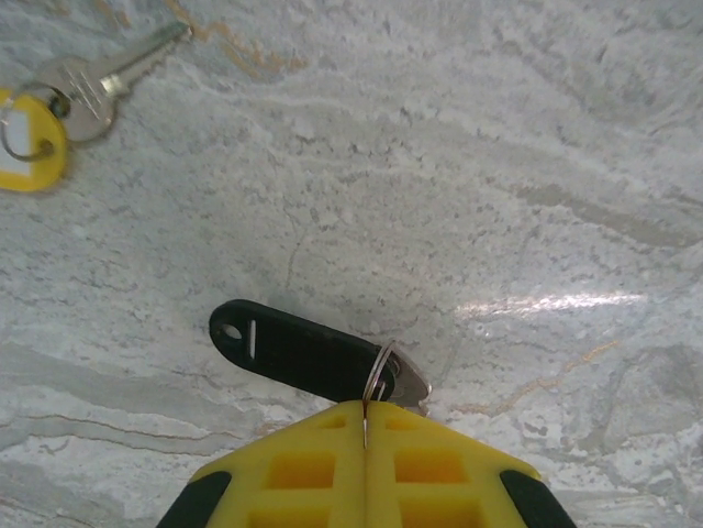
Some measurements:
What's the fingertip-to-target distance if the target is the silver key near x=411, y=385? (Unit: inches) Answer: 1.0 inches
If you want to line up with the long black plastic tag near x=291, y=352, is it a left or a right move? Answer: left
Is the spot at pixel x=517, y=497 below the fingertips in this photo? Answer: yes
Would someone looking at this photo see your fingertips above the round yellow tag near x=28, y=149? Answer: no
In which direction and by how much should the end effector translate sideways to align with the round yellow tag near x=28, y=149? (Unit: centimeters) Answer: 7.5 centimeters left
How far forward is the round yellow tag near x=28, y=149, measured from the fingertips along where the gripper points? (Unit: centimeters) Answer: 2.8 centimeters
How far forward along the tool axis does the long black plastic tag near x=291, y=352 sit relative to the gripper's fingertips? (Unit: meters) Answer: 0.019 meters
